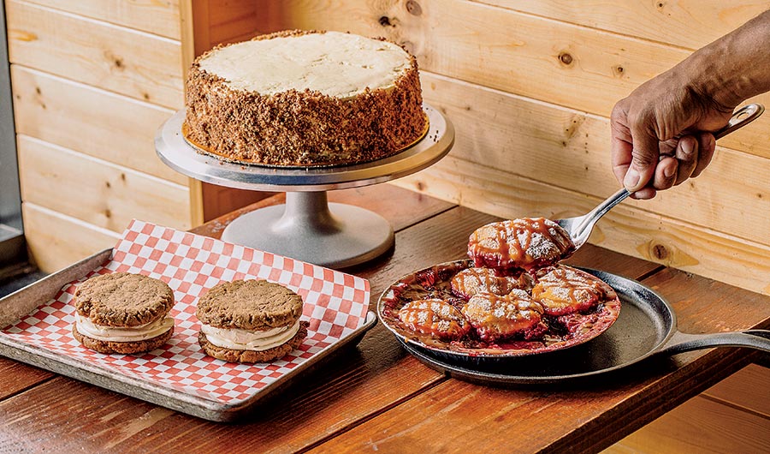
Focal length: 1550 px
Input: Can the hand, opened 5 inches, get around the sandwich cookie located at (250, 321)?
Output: Yep.
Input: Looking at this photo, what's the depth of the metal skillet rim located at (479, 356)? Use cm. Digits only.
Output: 132.9
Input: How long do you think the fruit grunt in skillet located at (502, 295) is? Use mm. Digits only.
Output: 209
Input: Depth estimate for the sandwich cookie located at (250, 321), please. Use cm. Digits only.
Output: 134.1
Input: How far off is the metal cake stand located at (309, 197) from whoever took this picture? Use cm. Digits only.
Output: 161.0
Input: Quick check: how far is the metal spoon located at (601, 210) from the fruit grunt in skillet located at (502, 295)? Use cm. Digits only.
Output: 12.4
